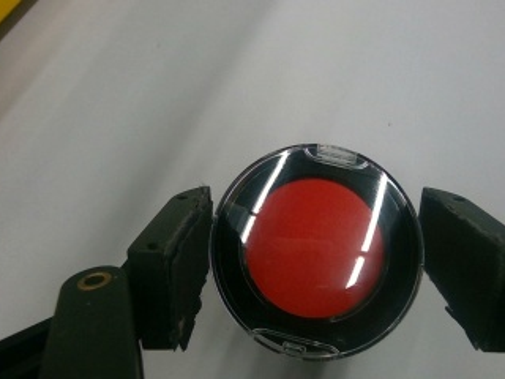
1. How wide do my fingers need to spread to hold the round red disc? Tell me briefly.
Around 33 millimeters, I'd say.
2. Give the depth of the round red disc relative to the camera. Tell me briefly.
84 millimeters or so.
